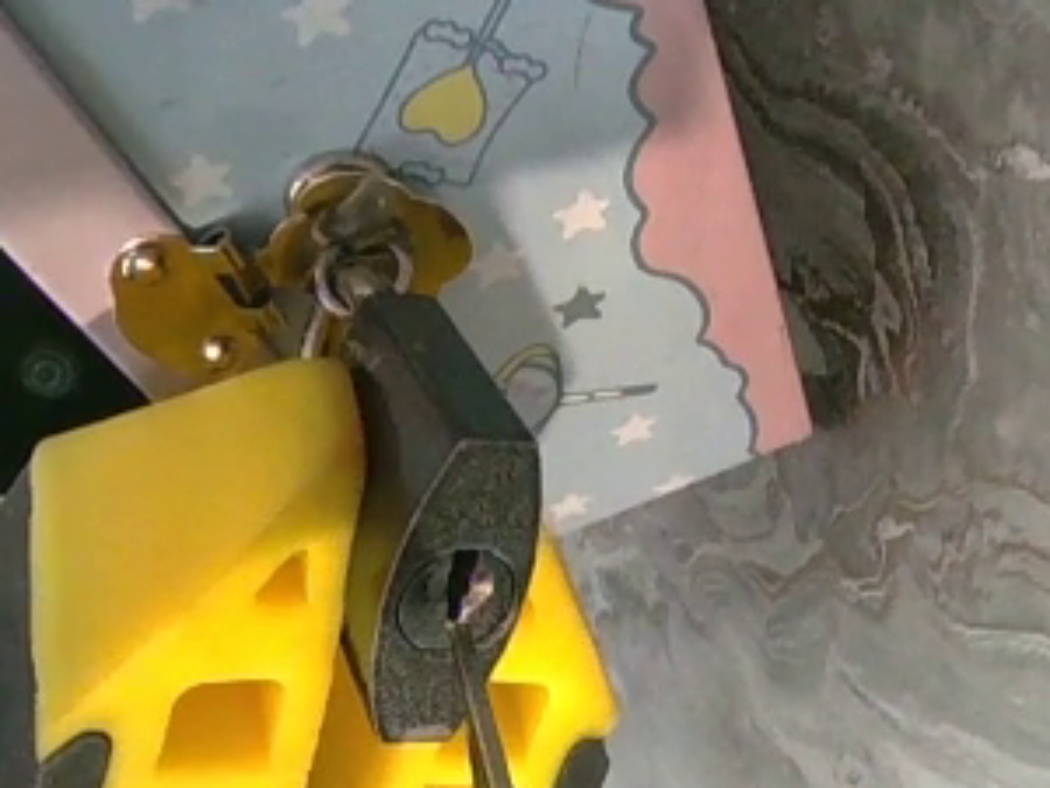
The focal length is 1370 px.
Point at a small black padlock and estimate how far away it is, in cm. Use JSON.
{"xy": [456, 485], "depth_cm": 11.2}
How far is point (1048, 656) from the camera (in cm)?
15.6
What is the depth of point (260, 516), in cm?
11.9
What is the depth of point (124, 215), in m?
0.129
